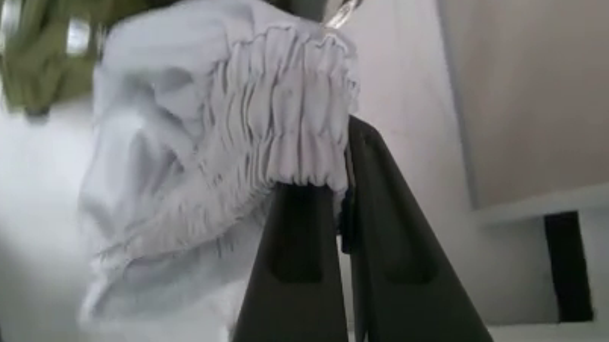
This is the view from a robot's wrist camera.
> Give me the range from the camera to the surface at (430, 108). Measure in centimeters. No need to be exact.
112 cm.
> Give me the range from the camera to the surface at (430, 34). Measure in centimeters. No need to be exact.
118 cm.
> Give me the range from the camera to the surface at (90, 335). Measure in centimeters. No need to be exact.
79 cm.
> Give me the range from the camera to the surface at (456, 27). Measure in centimeters. No need to be exact.
115 cm.
> Give me the range from the camera to the surface at (568, 288). Measure in centimeters. No need to be exact.
112 cm.
> Give me the range from the camera to the surface at (605, 221). Measure in centimeters. No need to be exact.
104 cm.
